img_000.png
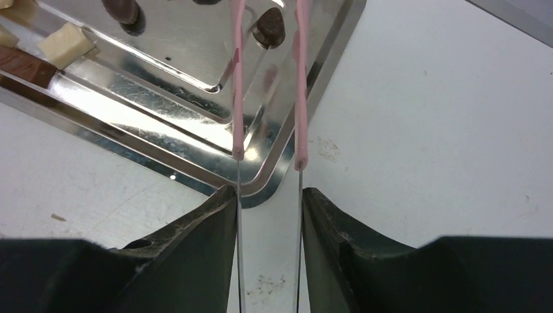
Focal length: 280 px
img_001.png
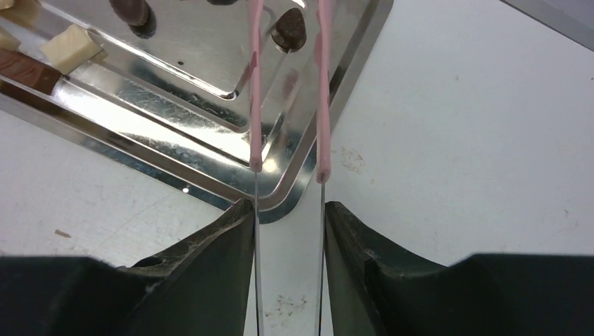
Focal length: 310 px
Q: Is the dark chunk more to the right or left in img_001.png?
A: left
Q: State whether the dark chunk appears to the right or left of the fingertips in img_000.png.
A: left
